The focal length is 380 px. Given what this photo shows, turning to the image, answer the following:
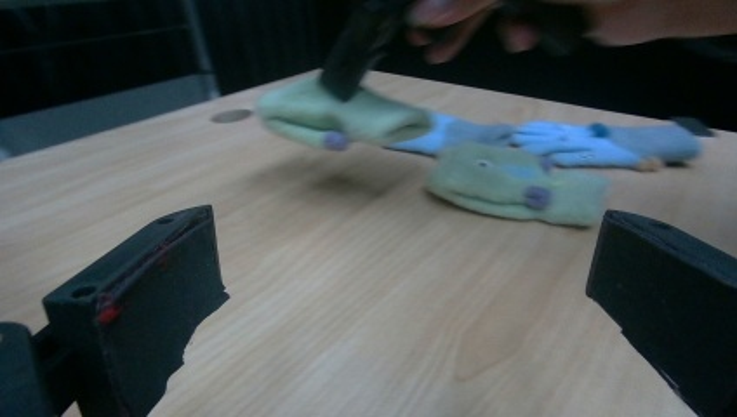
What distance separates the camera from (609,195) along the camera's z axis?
267 mm

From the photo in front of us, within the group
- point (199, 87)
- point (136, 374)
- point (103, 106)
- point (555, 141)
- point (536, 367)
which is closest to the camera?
point (136, 374)

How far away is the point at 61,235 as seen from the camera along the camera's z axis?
0.26 meters

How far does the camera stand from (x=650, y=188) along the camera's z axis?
0.27m

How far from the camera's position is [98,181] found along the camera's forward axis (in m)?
0.33

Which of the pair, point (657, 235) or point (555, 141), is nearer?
point (657, 235)

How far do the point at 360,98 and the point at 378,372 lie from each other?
16.1 centimetres

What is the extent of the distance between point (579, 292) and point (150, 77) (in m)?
1.72

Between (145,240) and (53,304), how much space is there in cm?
1.9

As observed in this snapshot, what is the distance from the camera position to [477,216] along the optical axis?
0.835ft

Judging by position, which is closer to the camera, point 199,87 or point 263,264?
point 263,264

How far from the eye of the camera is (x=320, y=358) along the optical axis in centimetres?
16.8

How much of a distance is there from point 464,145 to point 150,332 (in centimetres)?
25.6

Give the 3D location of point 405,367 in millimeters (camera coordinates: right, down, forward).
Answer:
(16, 68, 162)

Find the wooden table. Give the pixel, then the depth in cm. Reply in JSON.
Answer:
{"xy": [348, 287], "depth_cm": 20.4}

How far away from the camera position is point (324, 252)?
0.754 feet

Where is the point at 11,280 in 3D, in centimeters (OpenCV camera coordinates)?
(-21.4, 4.3, 22.4)

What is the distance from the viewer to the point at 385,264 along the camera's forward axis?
0.22 meters
